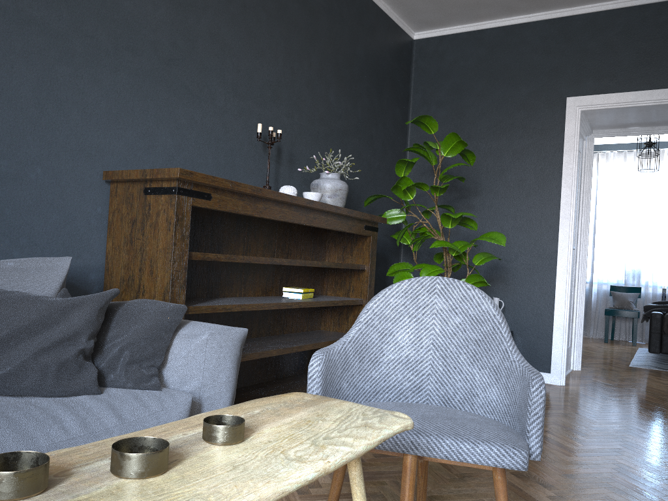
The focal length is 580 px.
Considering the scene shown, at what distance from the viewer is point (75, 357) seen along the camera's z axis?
1606 millimetres

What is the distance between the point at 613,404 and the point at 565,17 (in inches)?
119

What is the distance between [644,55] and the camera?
4.36m

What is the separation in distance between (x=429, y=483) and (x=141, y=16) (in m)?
2.38

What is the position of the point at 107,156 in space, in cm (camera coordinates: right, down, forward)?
(-99, -45, 253)

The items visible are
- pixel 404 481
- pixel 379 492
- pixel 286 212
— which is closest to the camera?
pixel 404 481

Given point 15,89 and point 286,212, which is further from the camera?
point 286,212

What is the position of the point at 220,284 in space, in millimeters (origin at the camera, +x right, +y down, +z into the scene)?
(-617, 132, 3134)

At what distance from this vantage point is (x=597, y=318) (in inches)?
337

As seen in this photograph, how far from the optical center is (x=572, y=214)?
4.55 m

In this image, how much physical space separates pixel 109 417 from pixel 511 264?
3874mm

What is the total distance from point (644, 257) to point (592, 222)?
0.87 m

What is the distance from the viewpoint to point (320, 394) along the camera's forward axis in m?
1.65

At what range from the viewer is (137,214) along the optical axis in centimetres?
243

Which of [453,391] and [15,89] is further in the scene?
[15,89]

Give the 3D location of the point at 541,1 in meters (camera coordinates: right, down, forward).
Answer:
(1.63, -2.03, 4.55)

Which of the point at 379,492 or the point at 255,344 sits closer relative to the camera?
the point at 379,492

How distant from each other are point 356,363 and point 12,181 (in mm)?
1469

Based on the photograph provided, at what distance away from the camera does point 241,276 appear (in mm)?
3283

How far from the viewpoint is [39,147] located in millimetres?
2258

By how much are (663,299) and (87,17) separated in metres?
8.32

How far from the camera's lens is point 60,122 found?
2.33 metres

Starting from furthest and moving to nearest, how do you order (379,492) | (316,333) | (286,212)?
1. (316,333)
2. (286,212)
3. (379,492)
